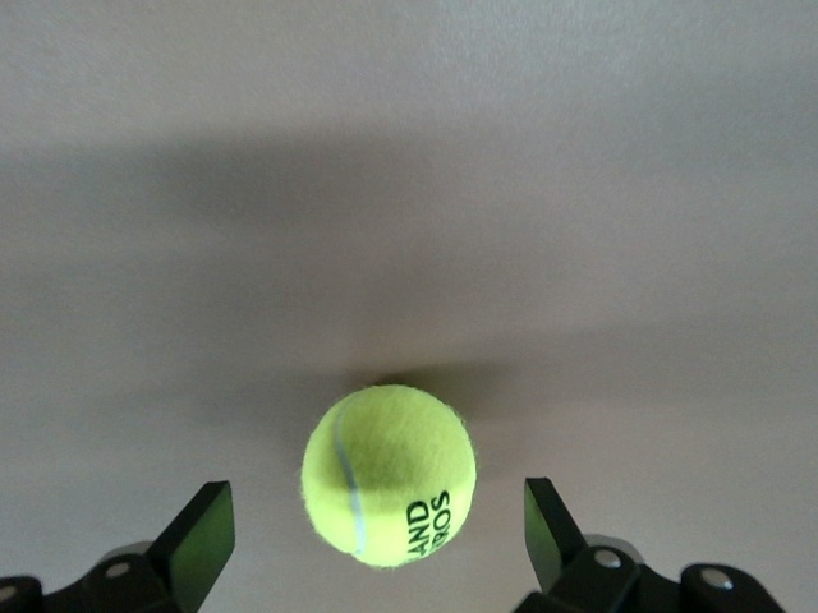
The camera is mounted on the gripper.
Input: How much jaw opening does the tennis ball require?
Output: 6.2cm
